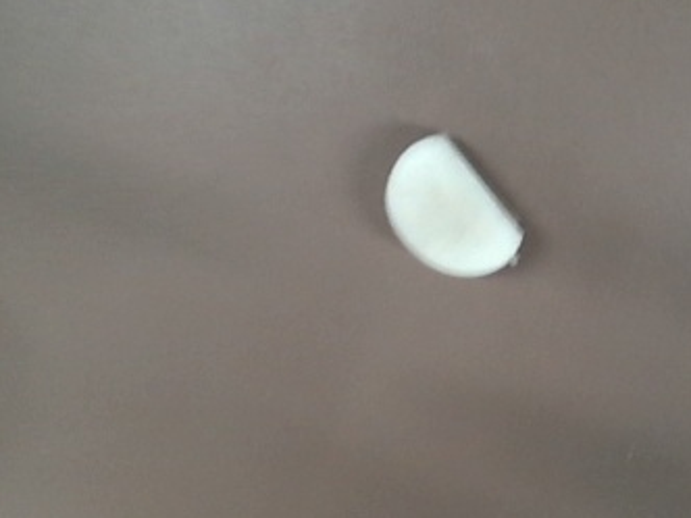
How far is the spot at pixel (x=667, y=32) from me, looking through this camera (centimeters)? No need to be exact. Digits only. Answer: 34
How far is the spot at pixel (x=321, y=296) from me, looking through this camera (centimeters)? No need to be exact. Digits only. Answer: 38
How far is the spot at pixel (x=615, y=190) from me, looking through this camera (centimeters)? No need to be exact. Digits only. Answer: 36
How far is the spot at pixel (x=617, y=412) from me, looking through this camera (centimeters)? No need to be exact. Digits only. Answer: 37
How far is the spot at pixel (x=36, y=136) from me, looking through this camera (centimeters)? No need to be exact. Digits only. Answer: 39
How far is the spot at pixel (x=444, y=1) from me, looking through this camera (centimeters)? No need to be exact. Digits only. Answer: 35
